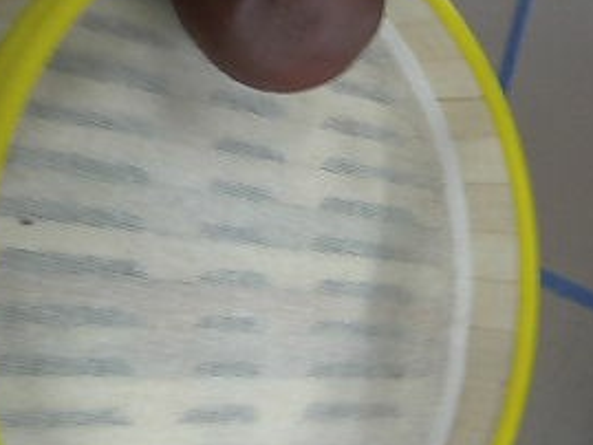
Prompt: How far is the surface at x=168, y=263 from me, looking through this camera?
a: 305 mm
b: 1242 mm
c: 778 mm
d: 487 mm
Response: a

Prompt: Figure out whether the surface at x=102, y=42 or the surface at x=512, y=201 is nearer the camera.
a: the surface at x=512, y=201
b: the surface at x=102, y=42
Response: b

Prompt: From the camera, how far is the surface at x=49, y=210?
a: 598 mm
b: 1301 mm
c: 2832 mm
d: 275 mm
Response: d

Prompt: I'd like the distance from the camera to the surface at x=369, y=368.
a: 364 mm
b: 1045 mm
c: 617 mm
d: 1769 mm
Response: a

